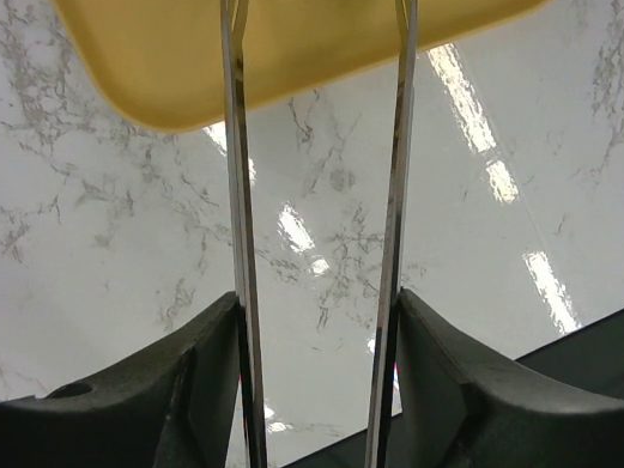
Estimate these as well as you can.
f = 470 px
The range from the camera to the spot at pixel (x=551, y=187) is 252 mm.
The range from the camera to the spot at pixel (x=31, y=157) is 236 mm.
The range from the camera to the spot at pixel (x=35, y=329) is 280 mm.
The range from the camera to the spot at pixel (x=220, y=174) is 243 mm.
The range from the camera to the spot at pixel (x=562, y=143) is 242 mm.
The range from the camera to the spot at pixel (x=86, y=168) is 239 mm.
